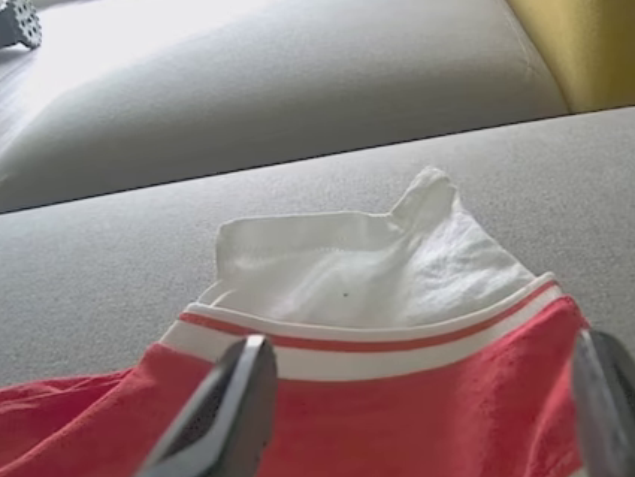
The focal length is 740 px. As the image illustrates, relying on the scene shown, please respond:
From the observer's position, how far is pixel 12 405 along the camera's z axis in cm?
29.2

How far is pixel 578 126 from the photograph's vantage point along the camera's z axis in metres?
0.427

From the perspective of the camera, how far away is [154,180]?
68.4cm

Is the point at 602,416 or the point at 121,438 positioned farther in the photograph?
the point at 121,438

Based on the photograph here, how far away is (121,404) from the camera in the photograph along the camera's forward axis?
0.270m

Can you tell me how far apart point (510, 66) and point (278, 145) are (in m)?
0.218

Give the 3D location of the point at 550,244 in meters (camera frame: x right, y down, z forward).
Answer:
(0.101, 0.003, 0.313)

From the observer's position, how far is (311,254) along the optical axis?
304mm

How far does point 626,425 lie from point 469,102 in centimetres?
58.3

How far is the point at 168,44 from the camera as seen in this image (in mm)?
903

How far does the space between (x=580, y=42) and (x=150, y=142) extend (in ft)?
1.269

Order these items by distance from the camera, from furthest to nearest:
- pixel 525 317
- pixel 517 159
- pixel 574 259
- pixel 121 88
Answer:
1. pixel 121 88
2. pixel 517 159
3. pixel 574 259
4. pixel 525 317

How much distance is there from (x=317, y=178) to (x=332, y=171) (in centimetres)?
1.1

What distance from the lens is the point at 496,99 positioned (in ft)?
2.097

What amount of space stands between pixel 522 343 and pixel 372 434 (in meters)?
0.056

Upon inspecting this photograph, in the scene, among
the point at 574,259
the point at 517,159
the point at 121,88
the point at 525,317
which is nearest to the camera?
the point at 525,317

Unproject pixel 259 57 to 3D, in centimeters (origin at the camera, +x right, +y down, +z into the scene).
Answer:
(-5.5, -18.1, 76.2)

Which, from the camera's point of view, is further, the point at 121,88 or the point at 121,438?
the point at 121,88

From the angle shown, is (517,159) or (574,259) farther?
(517,159)

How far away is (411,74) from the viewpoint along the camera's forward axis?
664 mm

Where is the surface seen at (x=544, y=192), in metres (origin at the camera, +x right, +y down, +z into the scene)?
(0.113, -0.022, 0.358)

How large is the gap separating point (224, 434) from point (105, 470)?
0.602 feet

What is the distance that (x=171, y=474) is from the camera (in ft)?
0.280
